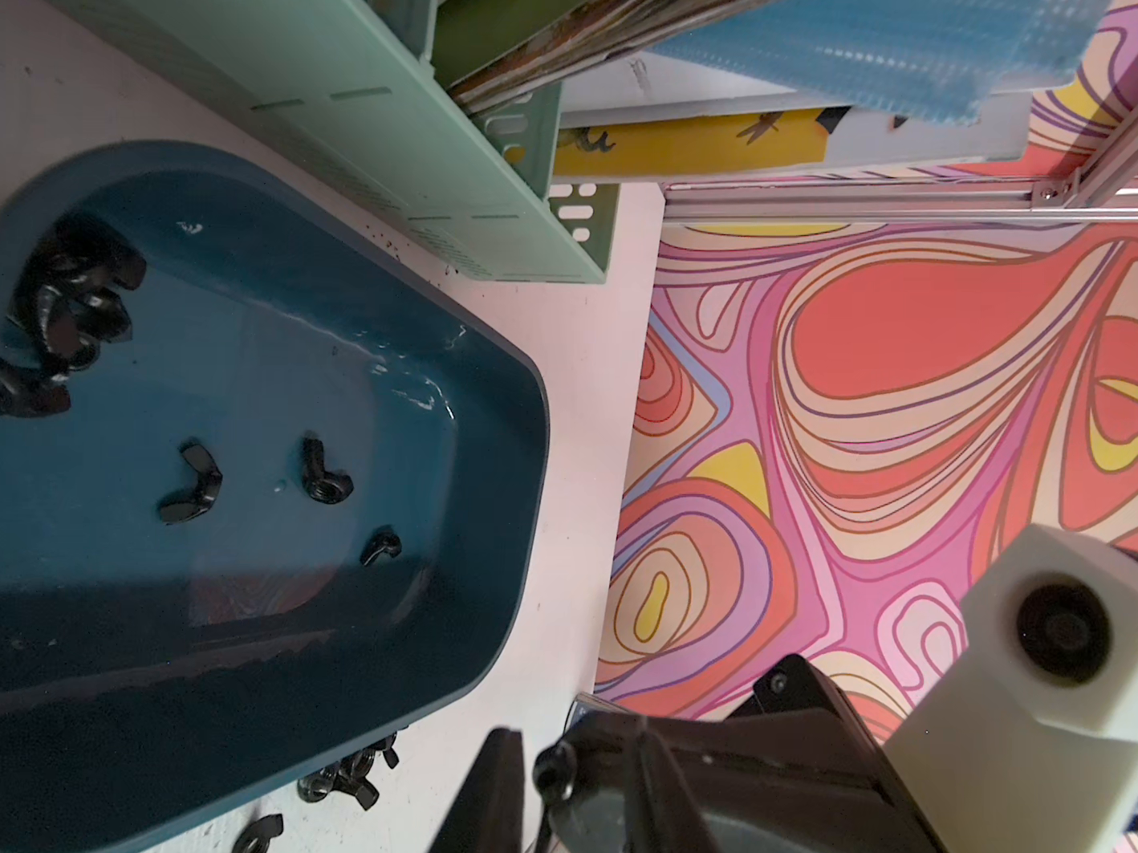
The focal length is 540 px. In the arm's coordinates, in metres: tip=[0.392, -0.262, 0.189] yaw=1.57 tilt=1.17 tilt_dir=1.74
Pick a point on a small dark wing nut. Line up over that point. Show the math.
Small dark wing nut: pixel (358, 777)
Where the gripper would land: (45, 567)
Offset right in the picture ≈ 0.094 m
Offset up in the picture ≈ -0.167 m
Picture right, in the arm's axes = (cos(yaw), sin(yaw)) = (cos(1.57), sin(1.57)) = (0.001, 1.000)
Picture up, in the arm's axes = (-sin(yaw), cos(yaw)) = (-1.000, 0.001)
Move = offset right * picture right + offset up * picture up = 0.094 * (0.001, 1.000) + (-0.167) * (-1.000, 0.001) = (0.167, 0.094) m
New position = tip + move = (0.392, -0.262) + (0.167, 0.094) = (0.559, -0.168) m
Length of the move = sqrt(0.167^2 + 0.094^2) = 0.192 m
Already lined up (within 0.02 m)? 0.192 >= 0.02, so no
